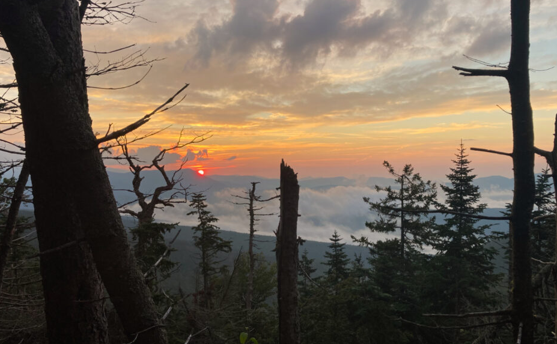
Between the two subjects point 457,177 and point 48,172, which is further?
point 457,177

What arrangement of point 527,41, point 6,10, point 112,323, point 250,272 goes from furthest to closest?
point 250,272
point 112,323
point 527,41
point 6,10

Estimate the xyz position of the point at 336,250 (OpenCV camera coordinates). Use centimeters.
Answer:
(536, 719, 3039)

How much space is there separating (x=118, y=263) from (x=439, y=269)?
76.0 feet

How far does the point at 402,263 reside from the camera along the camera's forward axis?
79.6 ft

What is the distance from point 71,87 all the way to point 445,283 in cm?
2390

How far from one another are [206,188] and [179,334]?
7.36 metres

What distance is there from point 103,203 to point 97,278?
72 centimetres

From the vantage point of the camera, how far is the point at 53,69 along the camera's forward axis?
2.29 metres

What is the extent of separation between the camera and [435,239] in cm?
2328

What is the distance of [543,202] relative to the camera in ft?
56.9

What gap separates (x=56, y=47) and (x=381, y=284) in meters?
23.3

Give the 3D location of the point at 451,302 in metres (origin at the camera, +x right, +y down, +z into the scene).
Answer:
(11.09, 8.34, 21.14)

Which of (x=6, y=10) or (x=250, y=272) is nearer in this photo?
(x=6, y=10)

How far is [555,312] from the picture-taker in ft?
14.8

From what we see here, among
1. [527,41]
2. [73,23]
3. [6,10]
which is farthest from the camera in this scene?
[527,41]

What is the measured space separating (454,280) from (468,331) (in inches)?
223

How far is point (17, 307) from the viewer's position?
4991mm

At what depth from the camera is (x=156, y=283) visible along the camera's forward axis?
29.1 ft

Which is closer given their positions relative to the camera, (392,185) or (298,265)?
(298,265)

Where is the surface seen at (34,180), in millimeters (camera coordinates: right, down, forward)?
(-1831, 63, 2551)

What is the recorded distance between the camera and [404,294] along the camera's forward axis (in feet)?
73.0

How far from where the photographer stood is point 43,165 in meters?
2.51
